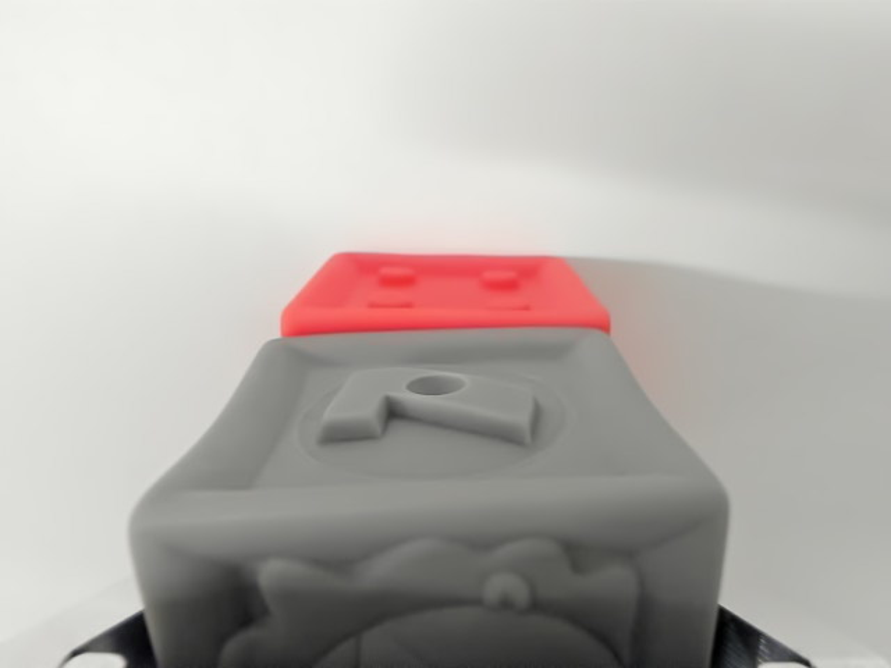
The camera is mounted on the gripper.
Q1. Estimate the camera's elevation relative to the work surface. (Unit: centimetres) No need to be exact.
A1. 16 cm

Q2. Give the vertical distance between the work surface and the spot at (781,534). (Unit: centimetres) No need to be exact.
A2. 0 cm

